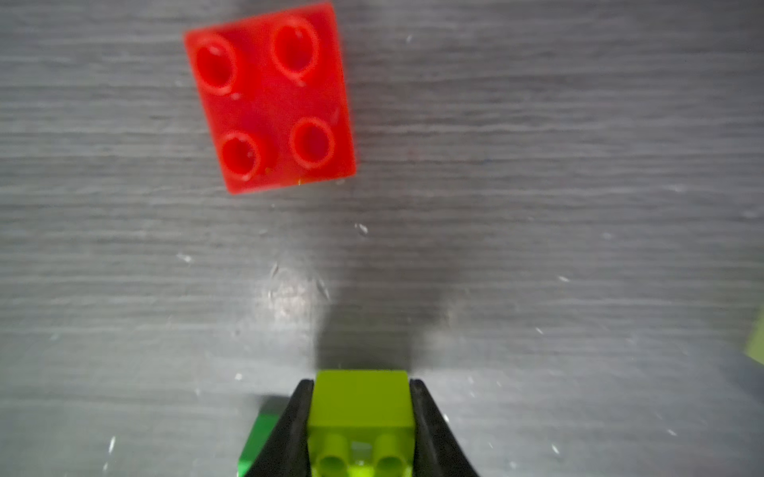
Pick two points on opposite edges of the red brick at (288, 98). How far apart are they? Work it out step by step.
Physical size ≈ 3.2 cm
Opposite edges: (206, 115), (345, 87)
Size in the image = √((345 − 206)² + (115 − 87)²) = 142 px
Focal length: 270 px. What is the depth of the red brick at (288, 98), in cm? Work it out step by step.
Depth = focal length × physical size / size in the image = 270 × 3.2 / 142 = 6.1 cm
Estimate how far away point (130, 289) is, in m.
0.098
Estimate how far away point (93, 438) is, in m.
0.125
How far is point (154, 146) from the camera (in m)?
0.082
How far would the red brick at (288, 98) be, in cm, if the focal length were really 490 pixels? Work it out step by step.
Depth = focal length × physical size / size in the image = 490 × 3.2 / 142 = 11.0 cm
